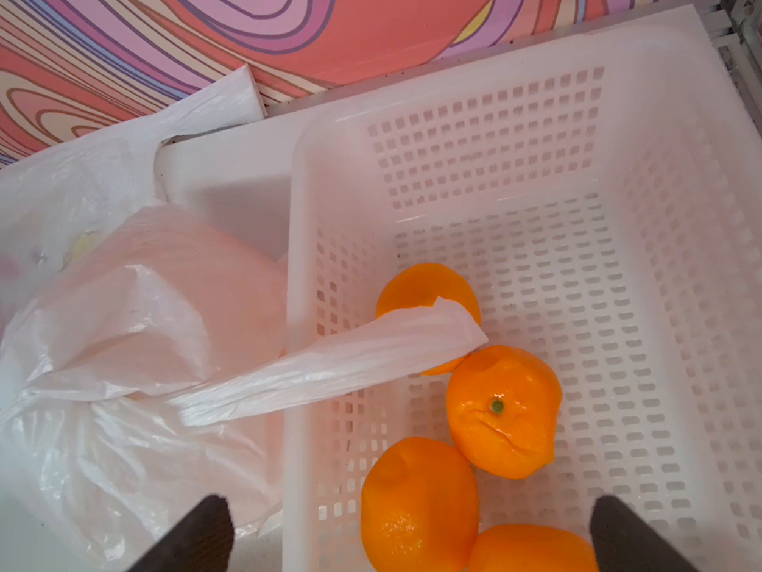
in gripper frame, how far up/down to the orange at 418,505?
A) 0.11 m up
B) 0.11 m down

B

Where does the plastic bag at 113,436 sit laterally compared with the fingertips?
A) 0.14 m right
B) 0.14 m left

B

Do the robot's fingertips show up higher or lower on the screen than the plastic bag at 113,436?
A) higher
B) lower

B

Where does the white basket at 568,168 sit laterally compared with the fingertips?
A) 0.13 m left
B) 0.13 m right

B

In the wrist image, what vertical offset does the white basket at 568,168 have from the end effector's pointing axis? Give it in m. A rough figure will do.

0.02 m up.

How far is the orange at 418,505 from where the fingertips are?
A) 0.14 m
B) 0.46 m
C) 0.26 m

A

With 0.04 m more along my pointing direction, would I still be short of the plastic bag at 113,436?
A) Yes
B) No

A

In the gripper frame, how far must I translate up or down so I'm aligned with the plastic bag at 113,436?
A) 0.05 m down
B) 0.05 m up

A

